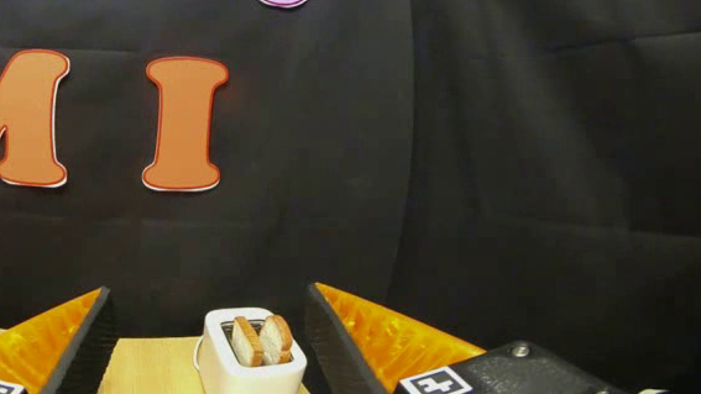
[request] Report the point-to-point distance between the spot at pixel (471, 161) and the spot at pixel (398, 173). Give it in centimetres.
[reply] Approx. 21.3 centimetres.
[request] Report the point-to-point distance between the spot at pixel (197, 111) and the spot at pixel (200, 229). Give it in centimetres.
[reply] Approx. 28.6 centimetres.
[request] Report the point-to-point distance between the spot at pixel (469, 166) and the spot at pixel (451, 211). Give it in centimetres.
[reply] Approx. 11.8 centimetres.
